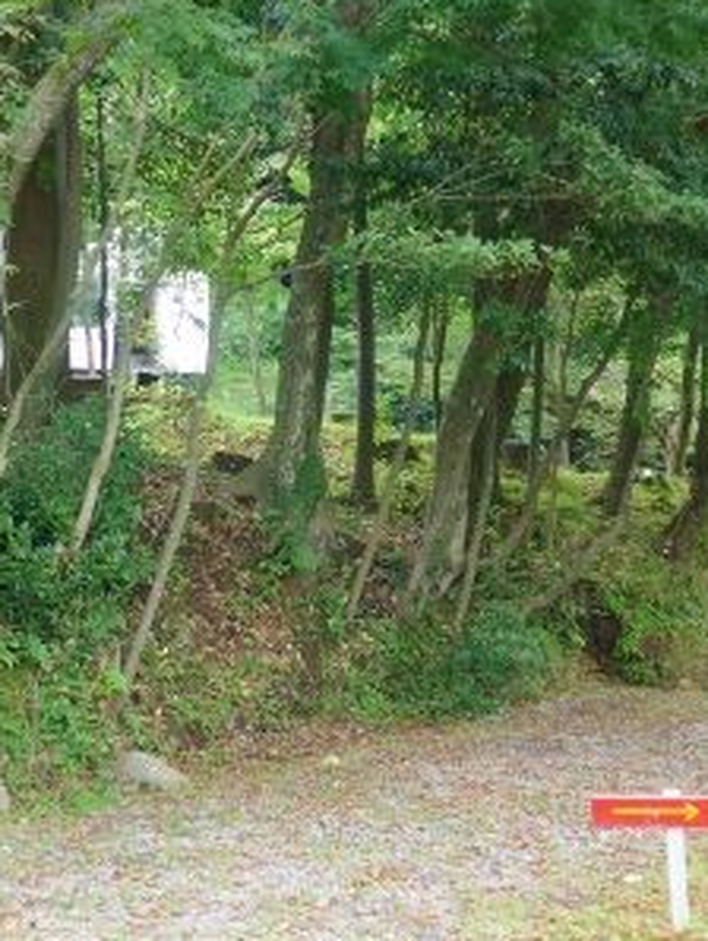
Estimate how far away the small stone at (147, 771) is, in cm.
813.3
